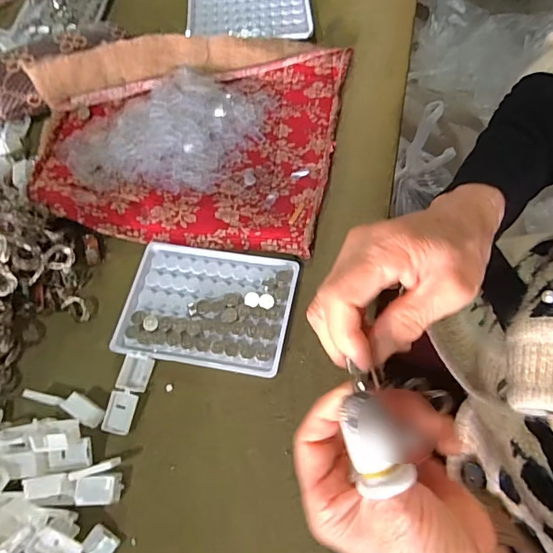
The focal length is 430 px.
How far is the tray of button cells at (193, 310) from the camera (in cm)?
33.7
